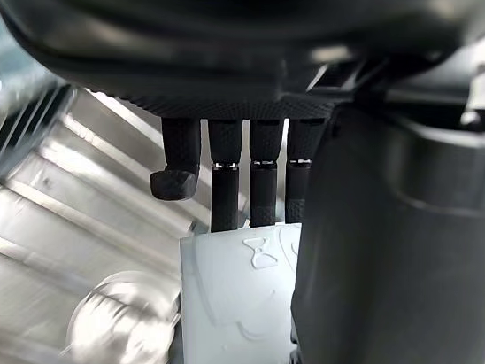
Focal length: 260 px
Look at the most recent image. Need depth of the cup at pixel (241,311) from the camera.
0.095 m.
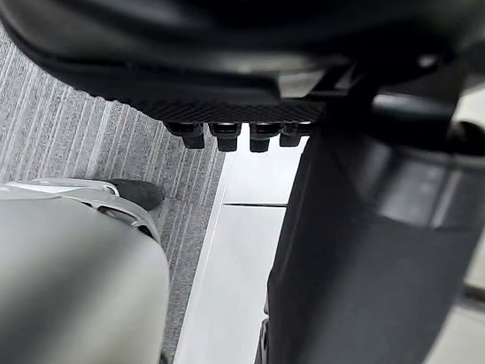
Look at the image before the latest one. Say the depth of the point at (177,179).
0.130 m.
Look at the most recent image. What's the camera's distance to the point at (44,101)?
0.558 m.
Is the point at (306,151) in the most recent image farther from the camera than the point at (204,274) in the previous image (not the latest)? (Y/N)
N.
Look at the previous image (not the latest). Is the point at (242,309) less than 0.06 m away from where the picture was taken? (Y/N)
N.
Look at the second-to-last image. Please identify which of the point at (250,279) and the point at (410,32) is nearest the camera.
The point at (410,32).
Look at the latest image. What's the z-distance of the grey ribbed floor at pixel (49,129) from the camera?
0.559 m.
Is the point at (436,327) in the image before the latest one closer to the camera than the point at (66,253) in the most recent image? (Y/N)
Y.
